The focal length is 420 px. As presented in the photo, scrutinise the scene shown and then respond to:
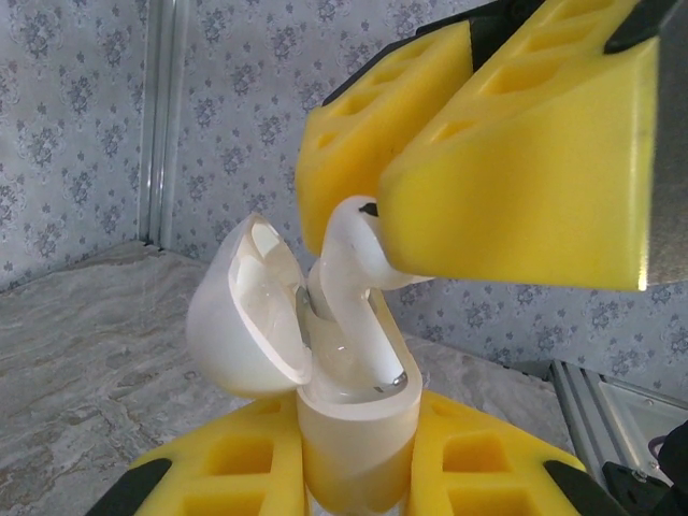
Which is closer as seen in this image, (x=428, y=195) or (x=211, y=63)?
(x=428, y=195)

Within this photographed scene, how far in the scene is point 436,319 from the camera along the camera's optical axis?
70.7 centimetres

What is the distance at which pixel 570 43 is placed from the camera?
6.7 cm

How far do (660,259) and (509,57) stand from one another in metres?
0.039

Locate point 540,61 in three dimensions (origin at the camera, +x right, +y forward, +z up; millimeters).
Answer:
(28, 62, 29)

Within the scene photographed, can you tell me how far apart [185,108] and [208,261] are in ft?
0.887

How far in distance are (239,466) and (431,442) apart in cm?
3.2

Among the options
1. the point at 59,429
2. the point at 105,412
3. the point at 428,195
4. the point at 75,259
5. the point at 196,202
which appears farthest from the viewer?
the point at 196,202

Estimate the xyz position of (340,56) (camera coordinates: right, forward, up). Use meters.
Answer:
(-0.013, 0.614, 0.296)

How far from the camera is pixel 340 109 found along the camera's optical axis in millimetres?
91

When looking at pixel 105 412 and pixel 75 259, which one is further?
pixel 75 259

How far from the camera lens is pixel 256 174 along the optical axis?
0.706m

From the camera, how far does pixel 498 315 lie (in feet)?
2.225

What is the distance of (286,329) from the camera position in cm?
6.8

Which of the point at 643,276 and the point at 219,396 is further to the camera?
the point at 219,396

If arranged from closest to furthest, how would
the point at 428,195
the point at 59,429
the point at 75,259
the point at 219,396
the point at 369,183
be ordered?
the point at 428,195, the point at 369,183, the point at 59,429, the point at 219,396, the point at 75,259

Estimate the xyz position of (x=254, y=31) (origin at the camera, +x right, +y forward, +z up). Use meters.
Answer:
(-0.143, 0.632, 0.343)

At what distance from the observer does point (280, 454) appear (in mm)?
63

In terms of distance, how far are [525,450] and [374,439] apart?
23 mm

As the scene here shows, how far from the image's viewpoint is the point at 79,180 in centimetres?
60.0

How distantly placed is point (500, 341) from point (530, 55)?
684 millimetres

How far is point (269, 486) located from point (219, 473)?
1.4 cm

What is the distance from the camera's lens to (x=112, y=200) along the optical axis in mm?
675
